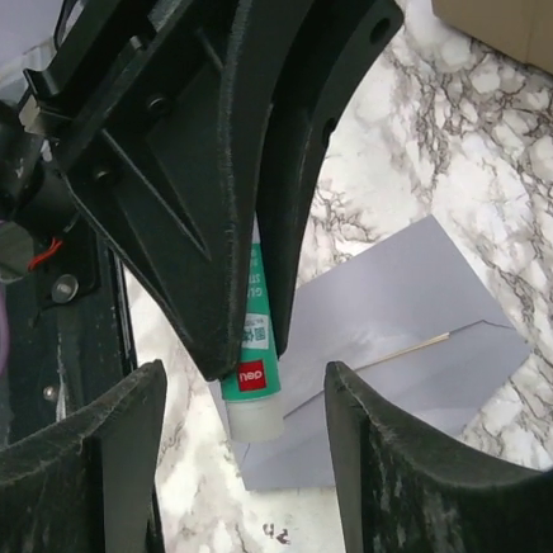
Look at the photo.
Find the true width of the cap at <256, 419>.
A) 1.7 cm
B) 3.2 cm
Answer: A
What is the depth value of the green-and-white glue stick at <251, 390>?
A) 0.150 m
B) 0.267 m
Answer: A
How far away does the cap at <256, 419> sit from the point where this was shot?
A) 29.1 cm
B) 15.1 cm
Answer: B
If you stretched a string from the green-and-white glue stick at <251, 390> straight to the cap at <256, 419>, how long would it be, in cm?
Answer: 0.9 cm
